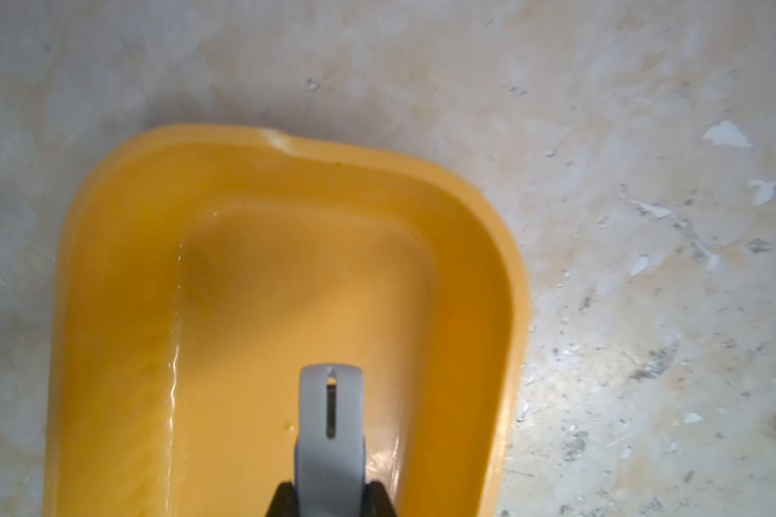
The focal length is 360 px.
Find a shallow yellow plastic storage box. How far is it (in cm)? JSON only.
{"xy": [260, 252], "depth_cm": 18.8}
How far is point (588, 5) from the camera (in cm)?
16.8
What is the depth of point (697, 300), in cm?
17.5
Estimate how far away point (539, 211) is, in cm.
17.8
